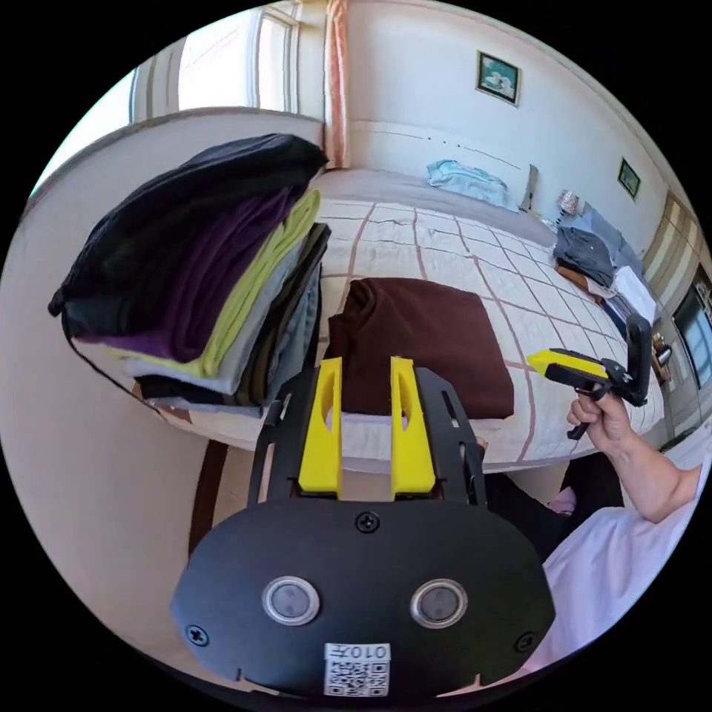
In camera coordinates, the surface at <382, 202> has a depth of 0.857 m.
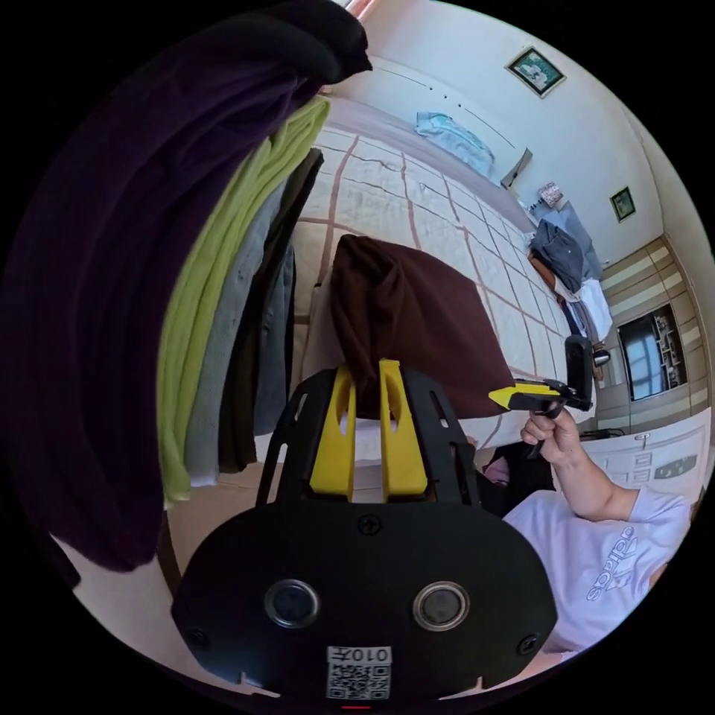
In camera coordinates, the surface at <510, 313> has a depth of 0.479 m.
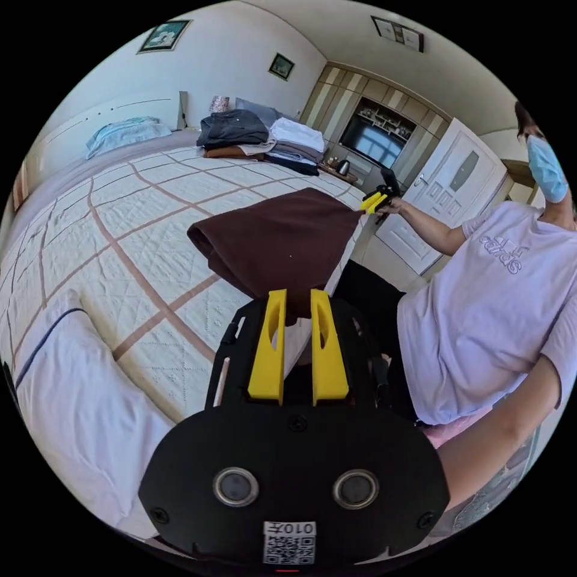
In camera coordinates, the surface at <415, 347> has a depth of 0.318 m.
